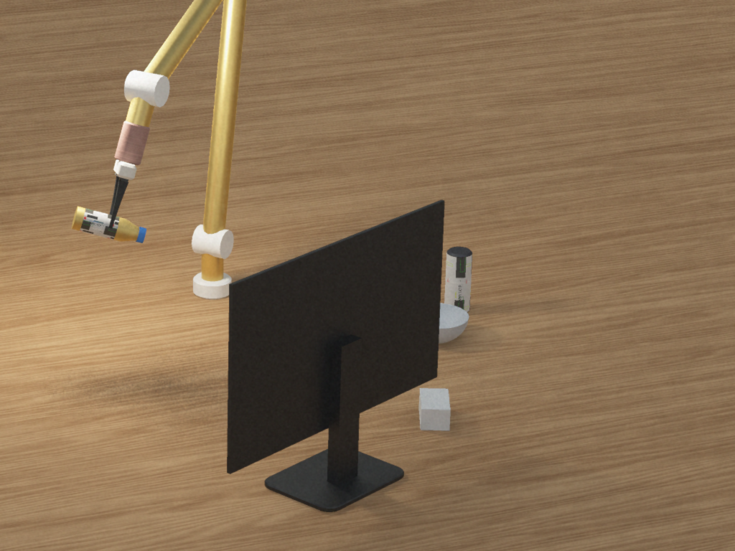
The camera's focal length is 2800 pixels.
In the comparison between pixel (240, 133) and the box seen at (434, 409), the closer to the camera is the box seen at (434, 409).
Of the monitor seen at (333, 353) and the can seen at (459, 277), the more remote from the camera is the can.
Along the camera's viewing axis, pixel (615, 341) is 5.67 m out.
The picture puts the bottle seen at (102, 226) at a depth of 5.36 m.
